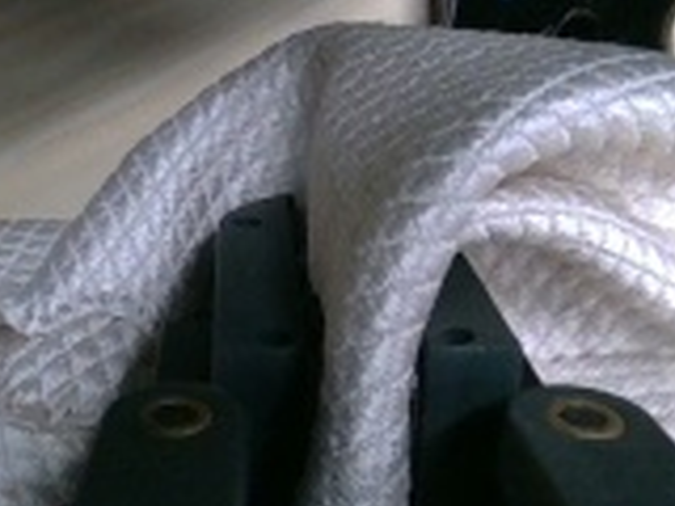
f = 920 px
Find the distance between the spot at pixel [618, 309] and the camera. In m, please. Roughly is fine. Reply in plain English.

The spot at pixel [618, 309] appears at a camera distance of 0.10 m.

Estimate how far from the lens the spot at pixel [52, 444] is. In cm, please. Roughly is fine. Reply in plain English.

The spot at pixel [52, 444] sits 10 cm from the camera.

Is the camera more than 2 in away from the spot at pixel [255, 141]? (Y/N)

Y

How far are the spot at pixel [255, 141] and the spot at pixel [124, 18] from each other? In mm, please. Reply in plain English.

The segment joining the spot at pixel [255, 141] and the spot at pixel [124, 18] has a length of 94 mm.

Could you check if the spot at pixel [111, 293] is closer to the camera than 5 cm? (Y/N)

N

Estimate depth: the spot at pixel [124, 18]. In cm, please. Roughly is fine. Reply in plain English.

Along the camera's viewing axis, the spot at pixel [124, 18] is 18 cm out.

